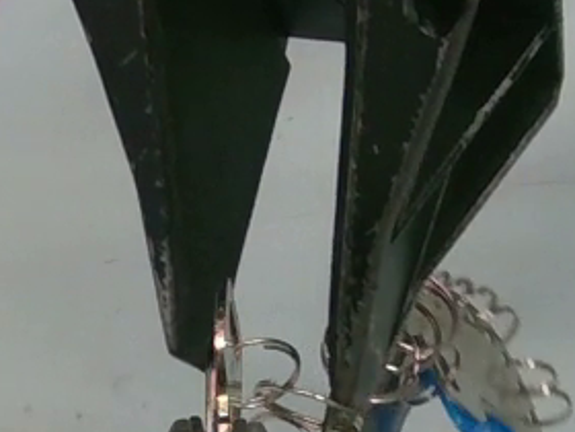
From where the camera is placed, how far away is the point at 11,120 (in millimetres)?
716

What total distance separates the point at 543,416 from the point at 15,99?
508mm

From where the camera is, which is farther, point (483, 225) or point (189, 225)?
point (483, 225)

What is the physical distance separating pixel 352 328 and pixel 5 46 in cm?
67.8

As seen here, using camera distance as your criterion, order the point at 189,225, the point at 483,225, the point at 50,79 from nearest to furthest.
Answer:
the point at 189,225 < the point at 483,225 < the point at 50,79

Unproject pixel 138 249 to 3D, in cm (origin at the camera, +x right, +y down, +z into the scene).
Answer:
(-9.8, 2.3, 57.8)

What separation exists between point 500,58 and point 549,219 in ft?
0.919

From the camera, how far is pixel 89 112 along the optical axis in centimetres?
66.4

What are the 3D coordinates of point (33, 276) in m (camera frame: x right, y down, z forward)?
(-0.183, 0.044, 0.625)

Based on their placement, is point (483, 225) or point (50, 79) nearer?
point (483, 225)

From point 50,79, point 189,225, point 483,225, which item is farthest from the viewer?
point 50,79

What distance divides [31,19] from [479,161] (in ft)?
2.133

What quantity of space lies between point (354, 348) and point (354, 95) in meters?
0.046

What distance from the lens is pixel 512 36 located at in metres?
0.164

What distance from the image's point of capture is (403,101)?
0.138 metres

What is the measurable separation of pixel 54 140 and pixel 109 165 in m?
0.072

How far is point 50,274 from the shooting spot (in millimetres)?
615

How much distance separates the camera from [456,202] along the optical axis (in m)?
0.181

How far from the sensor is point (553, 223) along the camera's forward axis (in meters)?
0.428

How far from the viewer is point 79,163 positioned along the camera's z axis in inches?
25.49

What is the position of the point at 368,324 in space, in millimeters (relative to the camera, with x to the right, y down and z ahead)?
(14, 19, 157)

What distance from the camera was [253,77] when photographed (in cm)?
18.7
